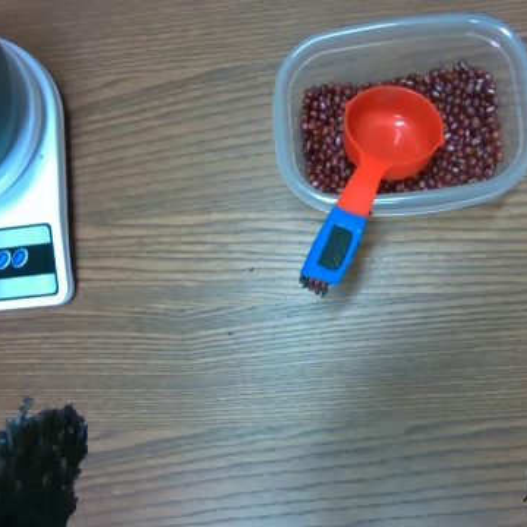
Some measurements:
left/right + up/down from the gripper's centerline to the bowl at (372, 51)
Use a full sentence.

You point straight at the bowl at (372, 51) after moving 1.3 inches right and 2.6 inches up.

What distance is the orange scoop from the robot's fingertips? Use a full sentence.

The straight-line distance between the gripper tips and the orange scoop is 11.0 inches.

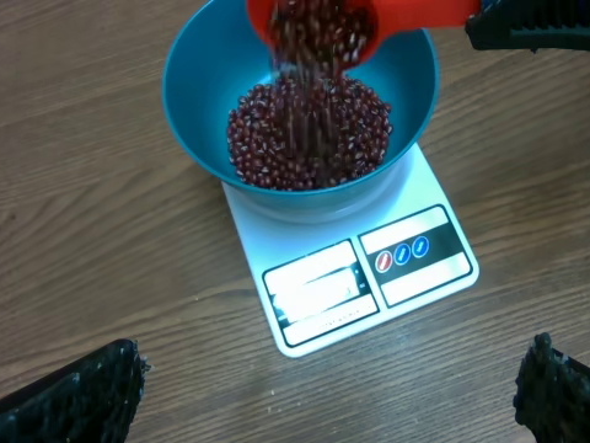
left/right + up/down from the gripper's centerline to the blue bowl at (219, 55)
Use a full sentence.

You point straight at the blue bowl after moving 3.3 inches left and 2.1 inches up.

What distance is the scale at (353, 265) from the robot's fingertips? Use a full sentence.

The straight-line distance between the gripper tips and the scale is 7.4 inches.

